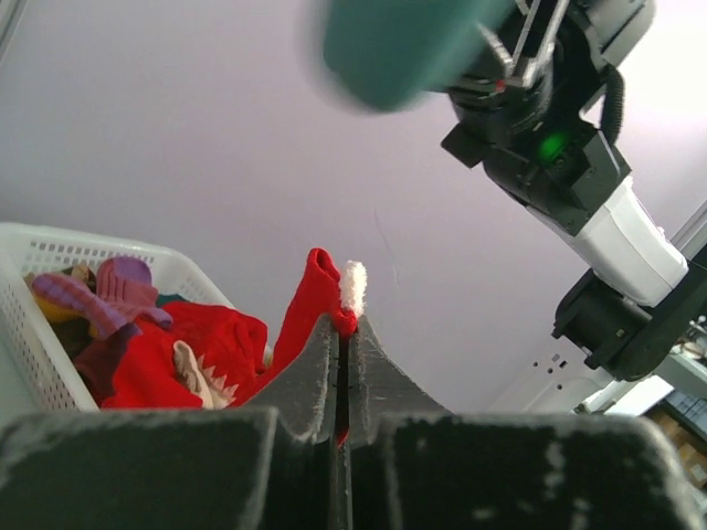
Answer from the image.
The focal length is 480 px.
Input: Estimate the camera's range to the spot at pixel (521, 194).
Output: 12.5 inches, roughly.
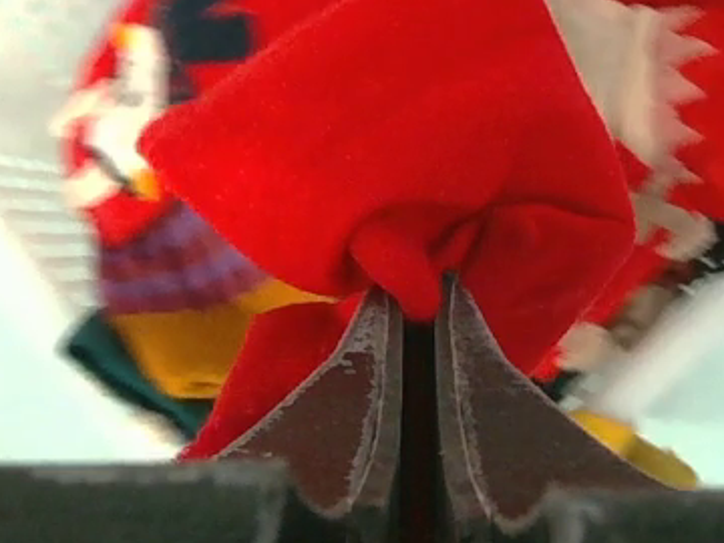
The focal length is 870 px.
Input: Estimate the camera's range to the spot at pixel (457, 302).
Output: 5.0 inches, roughly.
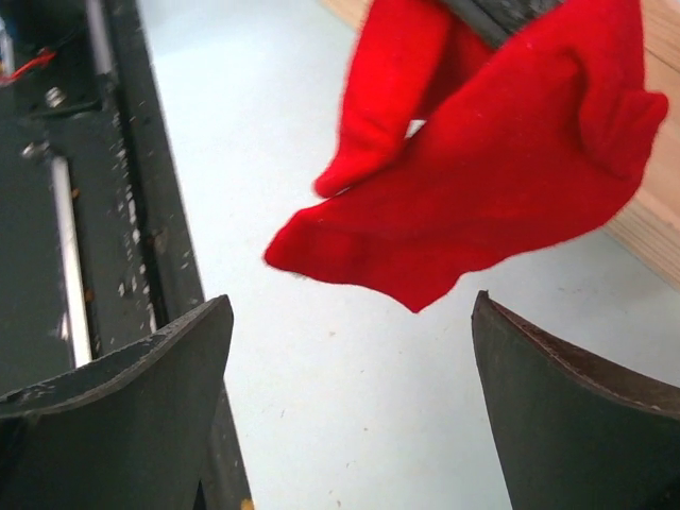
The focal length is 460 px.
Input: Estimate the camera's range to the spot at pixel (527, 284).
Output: 15.0 inches, roughly.
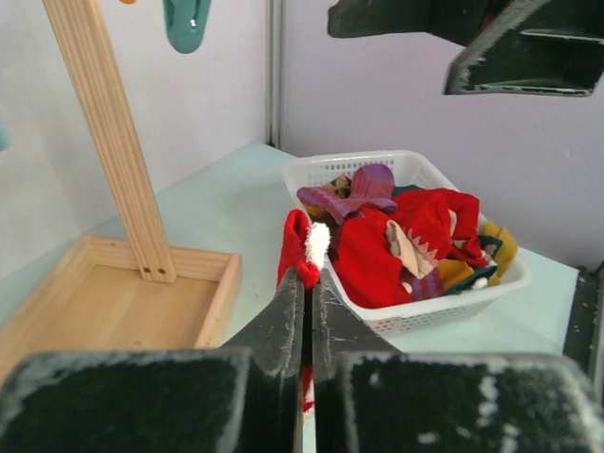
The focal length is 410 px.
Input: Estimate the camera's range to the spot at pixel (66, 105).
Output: 22.3 inches, roughly.
